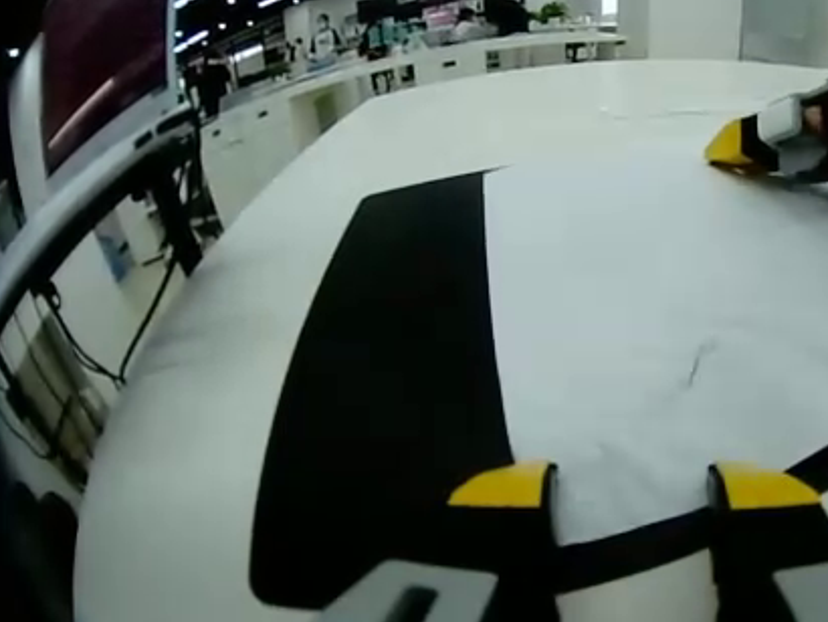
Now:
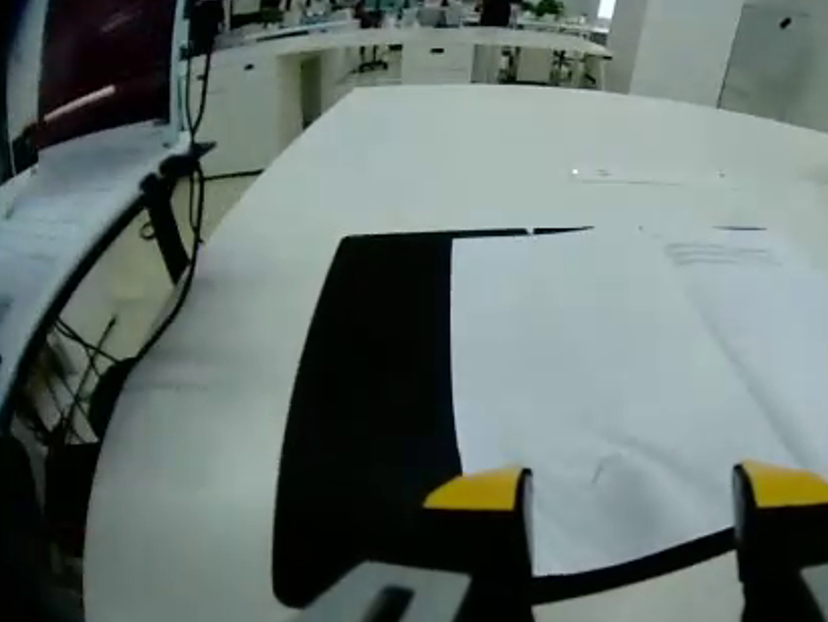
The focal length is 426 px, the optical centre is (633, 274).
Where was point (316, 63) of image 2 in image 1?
[329, 100]
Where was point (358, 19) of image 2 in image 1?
[364, 55]
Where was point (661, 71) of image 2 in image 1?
[676, 45]
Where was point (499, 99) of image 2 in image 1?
[518, 78]
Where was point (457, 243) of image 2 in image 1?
[489, 178]
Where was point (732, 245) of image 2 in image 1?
hidden
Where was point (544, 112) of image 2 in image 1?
[564, 81]
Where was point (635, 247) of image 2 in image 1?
[683, 157]
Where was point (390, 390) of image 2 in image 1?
[409, 322]
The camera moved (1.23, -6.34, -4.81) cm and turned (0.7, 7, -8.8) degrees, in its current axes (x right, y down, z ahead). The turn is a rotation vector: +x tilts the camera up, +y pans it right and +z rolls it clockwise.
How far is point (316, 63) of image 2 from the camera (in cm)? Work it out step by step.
Same point in image 1: (329, 100)
Lens distortion: too large to triangulate
Depth by eye ≈ 207.8 cm
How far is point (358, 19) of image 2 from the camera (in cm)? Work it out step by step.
Same point in image 1: (364, 55)
Lens distortion: too large to triangulate
Depth by eye ≈ 369.3 cm
